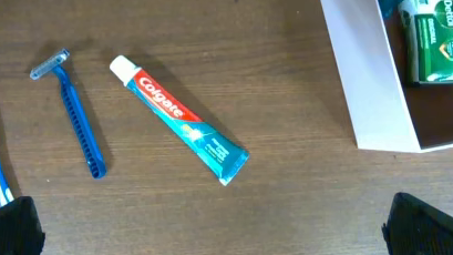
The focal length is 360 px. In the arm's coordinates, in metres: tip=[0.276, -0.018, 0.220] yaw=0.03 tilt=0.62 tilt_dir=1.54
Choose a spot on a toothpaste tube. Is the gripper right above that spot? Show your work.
Toothpaste tube: pixel (219, 153)
Where the gripper would land: (204, 166)
Gap right in the image ≈ 0.012 m
Gap up in the image ≈ 0.012 m
Image right, in the arm's axes = (cos(yaw), sin(yaw)) = (cos(0.03), sin(0.03)) = (1.000, 0.030)
Image up, in the arm's axes = (-sin(yaw), cos(yaw)) = (-0.030, 1.000)
Move = gap right × image right + gap up × image up = 0.012 × (1.000, 0.030) + 0.012 × (-0.030, 1.000) = (0.012, 0.012) m
Goal = tip + move = (0.276, -0.018) + (0.012, 0.012) = (0.288, -0.006) m
Length of the move = √(0.012² + 0.012²) = 0.017 m
Lined up (within 0.02 m)? 0.017 < 0.02, so yes
